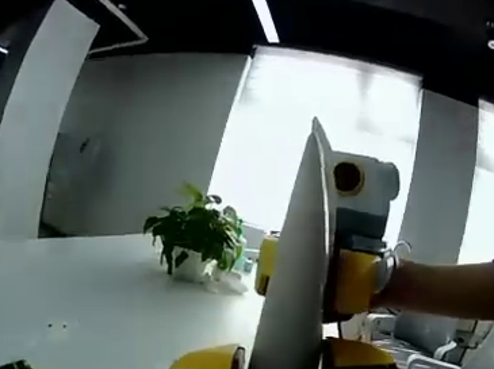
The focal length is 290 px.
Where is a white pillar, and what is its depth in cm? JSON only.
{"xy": [57, 41], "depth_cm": 182.3}
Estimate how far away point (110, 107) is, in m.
2.883
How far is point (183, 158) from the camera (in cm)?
268.0
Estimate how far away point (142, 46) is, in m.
2.883
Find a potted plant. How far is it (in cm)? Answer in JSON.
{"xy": [199, 234], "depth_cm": 99.5}
